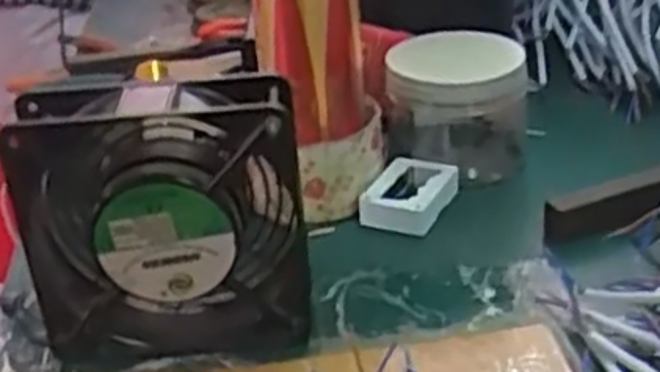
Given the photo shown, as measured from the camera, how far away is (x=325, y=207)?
21.72 inches

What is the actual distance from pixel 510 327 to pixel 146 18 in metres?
0.593

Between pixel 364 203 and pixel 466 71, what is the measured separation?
97 mm

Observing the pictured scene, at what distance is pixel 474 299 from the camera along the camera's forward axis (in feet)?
1.583

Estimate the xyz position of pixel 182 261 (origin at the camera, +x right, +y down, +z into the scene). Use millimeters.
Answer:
(-65, 33, 443)

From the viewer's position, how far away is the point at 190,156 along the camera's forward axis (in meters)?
0.443

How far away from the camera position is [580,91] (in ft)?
2.220

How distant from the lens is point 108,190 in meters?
0.431

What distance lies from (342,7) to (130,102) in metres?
0.151

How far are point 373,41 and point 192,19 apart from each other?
29.0cm

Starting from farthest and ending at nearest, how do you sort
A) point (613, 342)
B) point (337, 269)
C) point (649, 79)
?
point (649, 79), point (337, 269), point (613, 342)

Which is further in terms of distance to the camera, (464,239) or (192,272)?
(464,239)

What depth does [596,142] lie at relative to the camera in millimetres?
604

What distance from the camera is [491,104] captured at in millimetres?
557

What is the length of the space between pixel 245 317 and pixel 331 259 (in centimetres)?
7.7

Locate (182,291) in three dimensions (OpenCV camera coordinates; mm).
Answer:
(-66, 47, 450)

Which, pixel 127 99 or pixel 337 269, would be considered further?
pixel 337 269

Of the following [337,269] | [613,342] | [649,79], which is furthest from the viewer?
[649,79]

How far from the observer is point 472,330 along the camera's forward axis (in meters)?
0.463

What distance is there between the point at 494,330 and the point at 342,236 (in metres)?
0.119

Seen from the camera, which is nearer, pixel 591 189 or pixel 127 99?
pixel 127 99

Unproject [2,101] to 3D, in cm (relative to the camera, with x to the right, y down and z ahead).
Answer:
(-43.7, -11.2, 136.3)

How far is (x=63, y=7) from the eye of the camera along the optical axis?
132.3 cm
